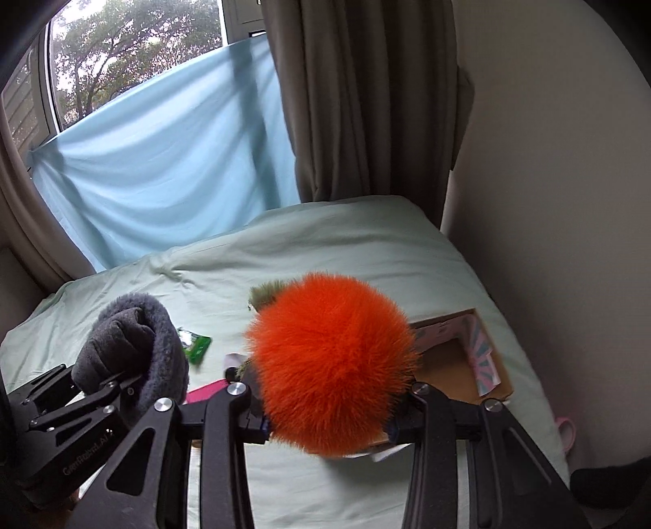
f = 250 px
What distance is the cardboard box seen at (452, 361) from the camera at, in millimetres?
~406 mm
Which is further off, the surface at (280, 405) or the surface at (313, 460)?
The surface at (313, 460)
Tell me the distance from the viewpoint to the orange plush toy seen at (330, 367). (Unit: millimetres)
~72 mm
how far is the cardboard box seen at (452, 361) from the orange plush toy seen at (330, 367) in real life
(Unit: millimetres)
~428 mm
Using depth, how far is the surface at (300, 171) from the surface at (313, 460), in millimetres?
~745 mm
